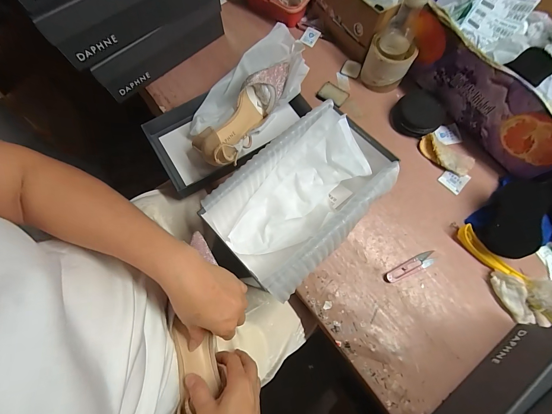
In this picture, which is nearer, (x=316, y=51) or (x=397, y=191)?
(x=397, y=191)

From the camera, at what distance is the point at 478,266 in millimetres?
462

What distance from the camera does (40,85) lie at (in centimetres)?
104.9

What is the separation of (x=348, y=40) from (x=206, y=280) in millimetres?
591

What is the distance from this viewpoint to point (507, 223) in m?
0.446

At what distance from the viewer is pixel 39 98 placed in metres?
1.064

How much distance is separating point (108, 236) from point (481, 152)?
25.97 inches

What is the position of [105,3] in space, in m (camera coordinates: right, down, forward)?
(-0.274, -0.326, 0.420)

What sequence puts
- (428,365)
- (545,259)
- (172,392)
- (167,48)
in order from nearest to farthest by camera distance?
1. (172,392)
2. (428,365)
3. (545,259)
4. (167,48)

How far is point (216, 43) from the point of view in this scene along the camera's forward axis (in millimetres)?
618

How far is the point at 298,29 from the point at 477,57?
385mm

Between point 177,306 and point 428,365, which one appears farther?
point 428,365

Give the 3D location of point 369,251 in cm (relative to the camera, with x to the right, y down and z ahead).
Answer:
(17.0, 8.1, 47.4)

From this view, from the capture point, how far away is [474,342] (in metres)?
0.428

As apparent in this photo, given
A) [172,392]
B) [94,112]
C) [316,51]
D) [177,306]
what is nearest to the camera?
[177,306]

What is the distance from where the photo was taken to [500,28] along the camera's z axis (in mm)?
571

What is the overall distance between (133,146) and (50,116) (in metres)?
0.323

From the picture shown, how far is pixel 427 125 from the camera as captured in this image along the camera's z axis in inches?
20.32

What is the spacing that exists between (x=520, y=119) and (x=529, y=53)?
13.9 centimetres

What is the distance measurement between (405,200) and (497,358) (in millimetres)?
282

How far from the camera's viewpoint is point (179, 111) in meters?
0.530

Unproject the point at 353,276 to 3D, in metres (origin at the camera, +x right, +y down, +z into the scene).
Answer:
(0.137, 0.122, 0.460)

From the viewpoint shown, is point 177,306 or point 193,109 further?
point 193,109
